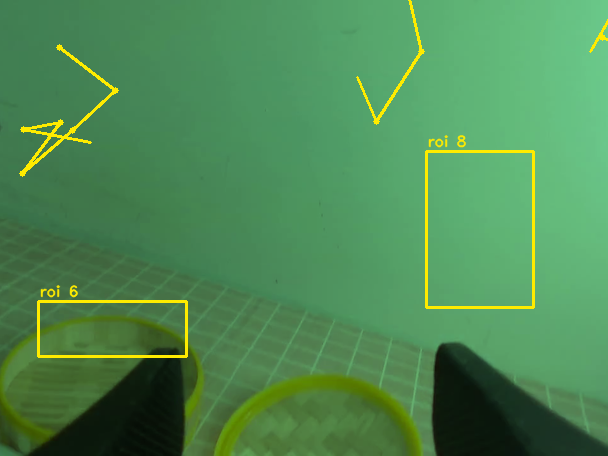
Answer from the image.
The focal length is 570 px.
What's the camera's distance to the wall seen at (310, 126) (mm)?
825 mm
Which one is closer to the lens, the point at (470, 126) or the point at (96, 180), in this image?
the point at (470, 126)
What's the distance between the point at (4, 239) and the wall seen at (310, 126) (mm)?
610 mm
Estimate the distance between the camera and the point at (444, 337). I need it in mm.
894 mm
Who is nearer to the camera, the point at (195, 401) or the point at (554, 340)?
the point at (195, 401)
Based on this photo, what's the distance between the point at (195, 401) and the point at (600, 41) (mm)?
624 mm
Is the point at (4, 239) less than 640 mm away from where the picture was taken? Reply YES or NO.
NO
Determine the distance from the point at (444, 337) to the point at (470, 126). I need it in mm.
329 mm
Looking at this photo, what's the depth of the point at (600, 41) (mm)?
688 mm
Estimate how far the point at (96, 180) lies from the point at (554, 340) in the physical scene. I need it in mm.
764 mm
